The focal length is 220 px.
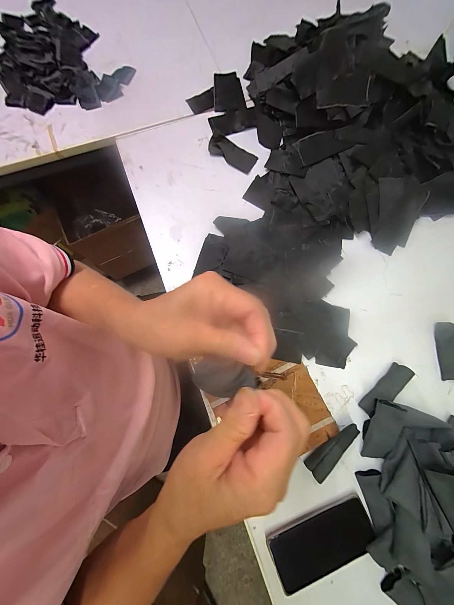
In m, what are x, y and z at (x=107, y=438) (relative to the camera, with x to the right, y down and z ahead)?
(-0.134, 0.154, 0.244)

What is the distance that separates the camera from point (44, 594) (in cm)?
14.1

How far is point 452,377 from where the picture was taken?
14.80 inches

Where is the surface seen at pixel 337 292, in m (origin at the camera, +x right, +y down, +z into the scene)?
(0.218, -0.017, 0.428)

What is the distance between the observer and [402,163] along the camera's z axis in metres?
0.46

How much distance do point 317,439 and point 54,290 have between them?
425 mm

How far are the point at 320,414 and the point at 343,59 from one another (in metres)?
0.70

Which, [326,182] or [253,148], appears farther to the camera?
[253,148]

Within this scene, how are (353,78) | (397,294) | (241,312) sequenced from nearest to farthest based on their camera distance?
(241,312) < (397,294) < (353,78)

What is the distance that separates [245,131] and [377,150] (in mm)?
291

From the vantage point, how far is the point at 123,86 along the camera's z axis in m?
0.61

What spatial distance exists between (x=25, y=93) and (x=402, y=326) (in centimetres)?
100.3

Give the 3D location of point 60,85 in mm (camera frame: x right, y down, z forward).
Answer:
(-405, -526, 582)

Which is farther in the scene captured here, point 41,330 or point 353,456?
point 353,456

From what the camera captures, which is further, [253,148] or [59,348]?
[253,148]

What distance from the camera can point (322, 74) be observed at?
0.48 m

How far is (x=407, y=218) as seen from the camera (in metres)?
0.45

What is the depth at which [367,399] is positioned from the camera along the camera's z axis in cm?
36.4

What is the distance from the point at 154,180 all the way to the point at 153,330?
1.556 ft

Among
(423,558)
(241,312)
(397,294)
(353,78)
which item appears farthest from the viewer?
(353,78)

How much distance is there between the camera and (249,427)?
138 mm

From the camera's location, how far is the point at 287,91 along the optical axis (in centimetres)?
51.0

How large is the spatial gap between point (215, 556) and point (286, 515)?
0.95 meters
